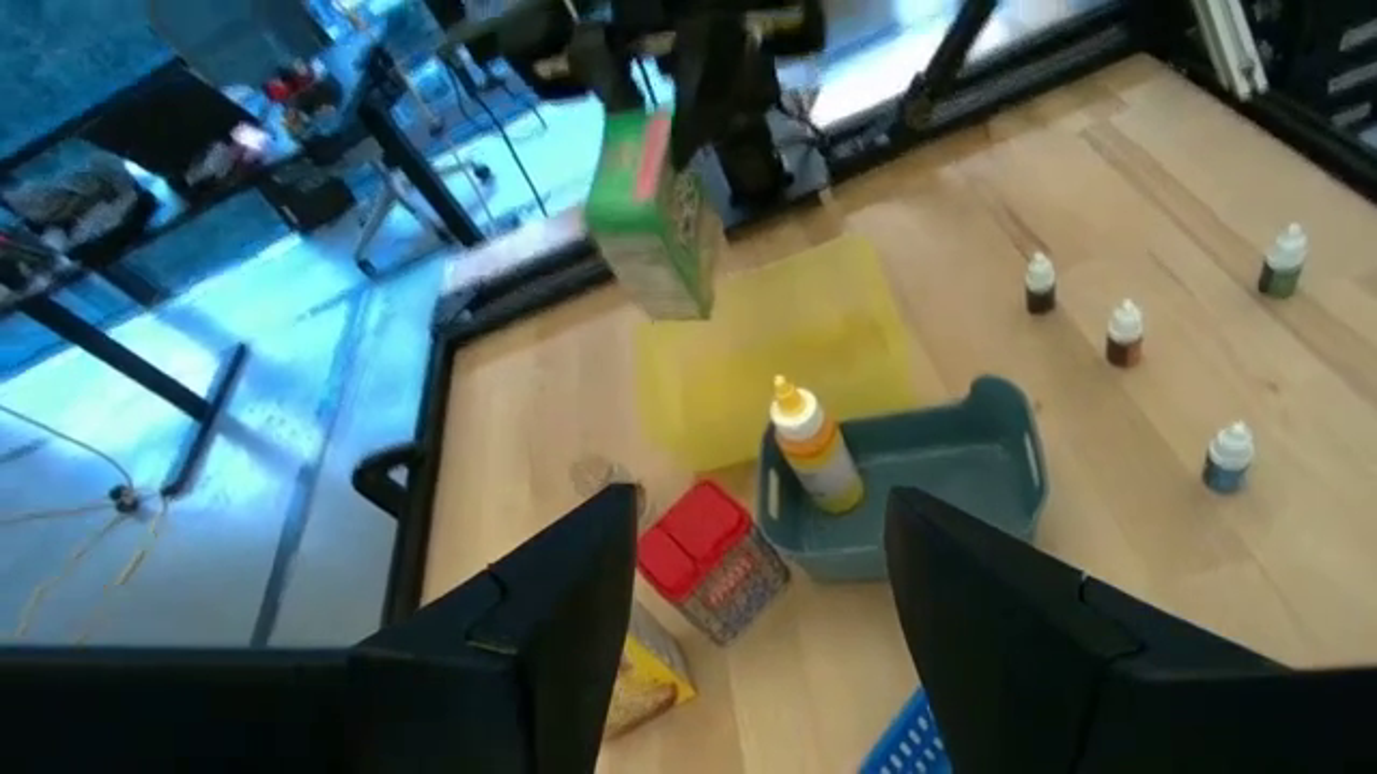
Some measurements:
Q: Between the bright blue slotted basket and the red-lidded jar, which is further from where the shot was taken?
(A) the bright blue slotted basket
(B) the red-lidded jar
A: (B) the red-lidded jar
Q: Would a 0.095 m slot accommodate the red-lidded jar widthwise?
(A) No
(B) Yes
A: (B) Yes
